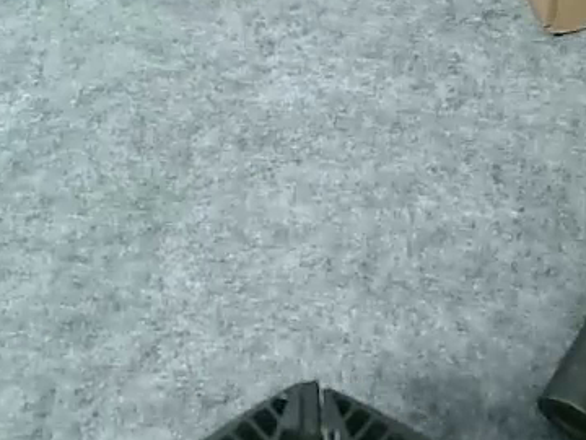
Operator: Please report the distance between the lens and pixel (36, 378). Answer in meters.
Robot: 0.192 meters
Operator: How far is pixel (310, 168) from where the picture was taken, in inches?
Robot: 8.5 inches
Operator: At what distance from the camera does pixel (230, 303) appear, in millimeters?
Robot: 195 millimeters
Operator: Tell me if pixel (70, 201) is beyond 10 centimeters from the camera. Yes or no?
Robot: yes
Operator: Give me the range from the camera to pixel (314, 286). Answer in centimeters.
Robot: 19.5 centimeters
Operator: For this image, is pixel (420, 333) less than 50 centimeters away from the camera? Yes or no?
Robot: yes
